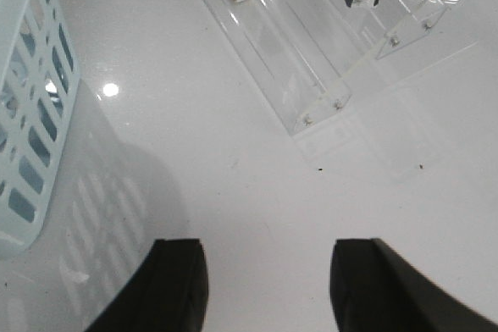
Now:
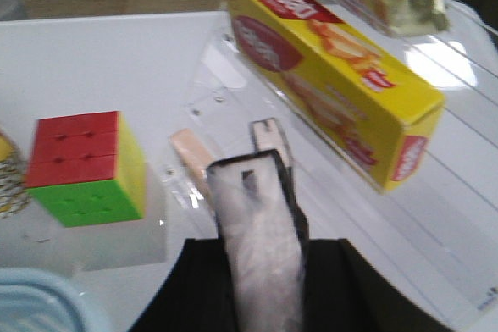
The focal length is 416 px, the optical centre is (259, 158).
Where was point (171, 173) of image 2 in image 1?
out of view
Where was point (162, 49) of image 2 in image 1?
out of view
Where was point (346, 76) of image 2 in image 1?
out of view
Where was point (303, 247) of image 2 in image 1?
out of view
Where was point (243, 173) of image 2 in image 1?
out of view
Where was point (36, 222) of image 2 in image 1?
out of view
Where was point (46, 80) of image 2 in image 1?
out of view
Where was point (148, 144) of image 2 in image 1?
out of view
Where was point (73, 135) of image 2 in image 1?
out of view
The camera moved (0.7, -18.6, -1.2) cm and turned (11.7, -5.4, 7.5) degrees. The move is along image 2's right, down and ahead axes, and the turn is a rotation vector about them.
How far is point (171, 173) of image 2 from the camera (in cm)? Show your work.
In image 1: out of view, so can't triangulate
Depth ≈ 50.4 cm
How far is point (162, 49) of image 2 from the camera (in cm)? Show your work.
In image 1: out of view, so can't triangulate
Depth ≈ 63.7 cm
